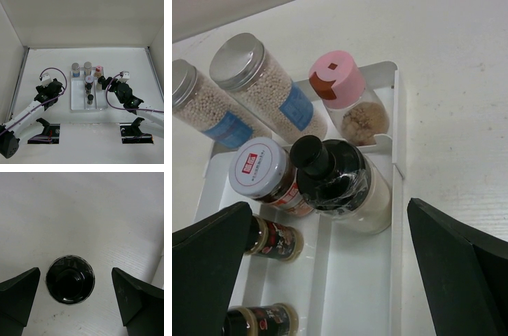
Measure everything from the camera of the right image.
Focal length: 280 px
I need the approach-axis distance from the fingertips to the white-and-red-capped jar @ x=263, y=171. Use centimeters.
8.3 cm.
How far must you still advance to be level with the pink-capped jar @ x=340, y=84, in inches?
It's 5.4 in.
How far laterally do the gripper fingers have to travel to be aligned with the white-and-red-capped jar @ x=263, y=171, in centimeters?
For the white-and-red-capped jar @ x=263, y=171: 6.4 cm left.
